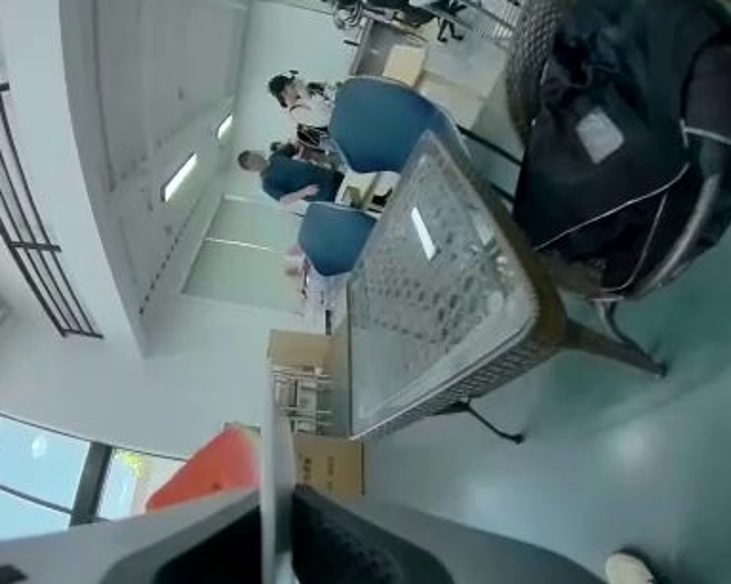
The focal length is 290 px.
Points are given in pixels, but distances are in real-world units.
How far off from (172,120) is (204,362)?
3.530 metres

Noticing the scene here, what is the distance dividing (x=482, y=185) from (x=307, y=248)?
3.964 feet

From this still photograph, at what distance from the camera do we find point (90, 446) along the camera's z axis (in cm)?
227.1

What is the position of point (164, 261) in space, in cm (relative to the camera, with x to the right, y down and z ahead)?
(-344.3, -68.2, 431.0)

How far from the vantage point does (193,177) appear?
4829 mm

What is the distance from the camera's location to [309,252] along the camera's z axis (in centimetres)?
165.2

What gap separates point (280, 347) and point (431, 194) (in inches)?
147.93

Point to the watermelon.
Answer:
(202, 470)

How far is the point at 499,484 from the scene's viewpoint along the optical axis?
2.889 ft

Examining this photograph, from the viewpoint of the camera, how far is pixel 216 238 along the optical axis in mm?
5370

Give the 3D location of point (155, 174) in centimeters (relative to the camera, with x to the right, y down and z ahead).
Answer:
(-269.3, -174.9, 320.1)

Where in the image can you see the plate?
(273,484)

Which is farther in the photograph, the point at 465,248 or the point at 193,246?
the point at 193,246

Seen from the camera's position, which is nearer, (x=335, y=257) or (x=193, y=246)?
(x=335, y=257)

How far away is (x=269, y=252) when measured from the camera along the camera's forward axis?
568.4 cm

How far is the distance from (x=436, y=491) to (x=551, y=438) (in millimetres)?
631

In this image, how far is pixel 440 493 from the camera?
1117 millimetres

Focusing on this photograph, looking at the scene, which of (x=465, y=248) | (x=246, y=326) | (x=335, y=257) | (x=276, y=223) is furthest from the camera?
(x=276, y=223)

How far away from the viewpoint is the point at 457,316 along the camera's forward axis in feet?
1.789
